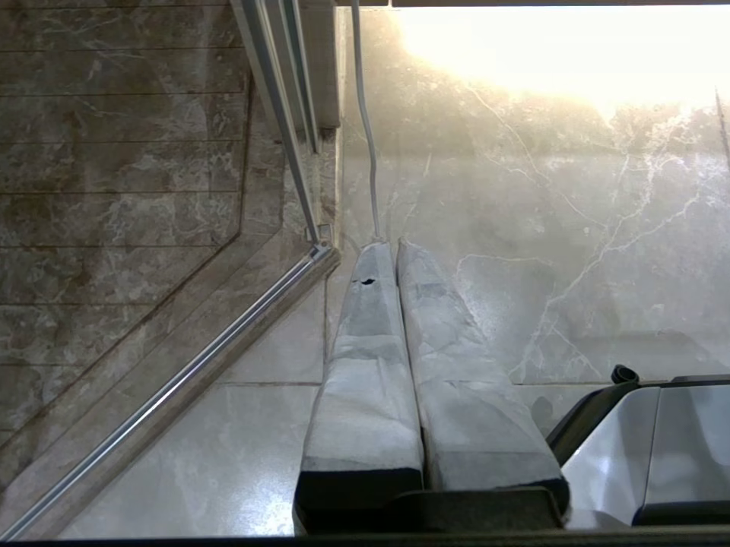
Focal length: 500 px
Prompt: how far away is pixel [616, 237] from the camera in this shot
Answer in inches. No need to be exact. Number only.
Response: 26

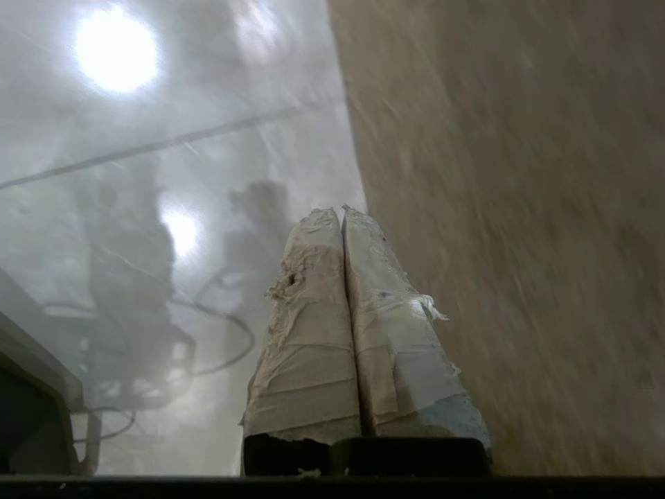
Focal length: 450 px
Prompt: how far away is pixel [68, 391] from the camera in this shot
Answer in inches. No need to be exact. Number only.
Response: 20

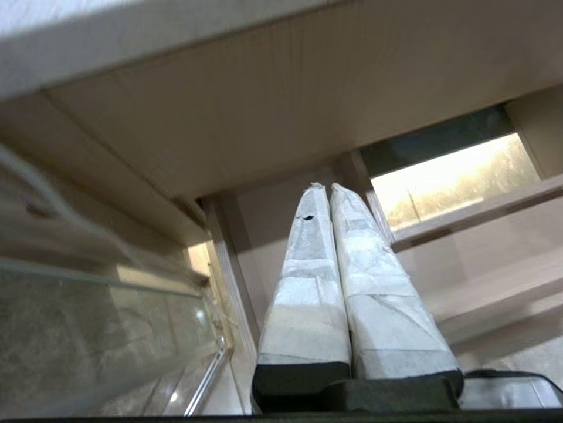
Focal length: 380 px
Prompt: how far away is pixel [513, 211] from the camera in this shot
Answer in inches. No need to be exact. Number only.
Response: 28

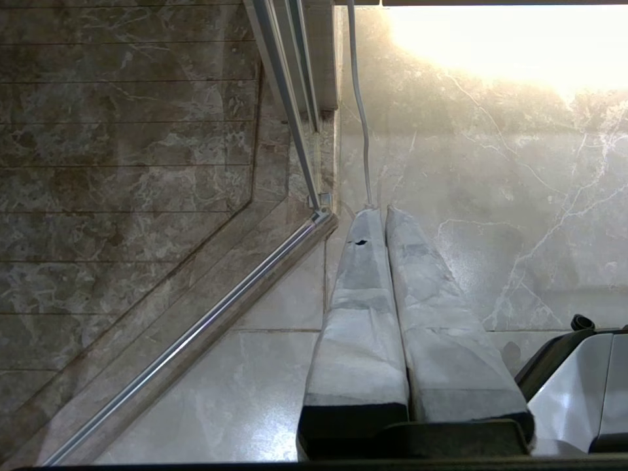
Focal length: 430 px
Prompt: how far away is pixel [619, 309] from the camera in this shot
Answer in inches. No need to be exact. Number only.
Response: 23

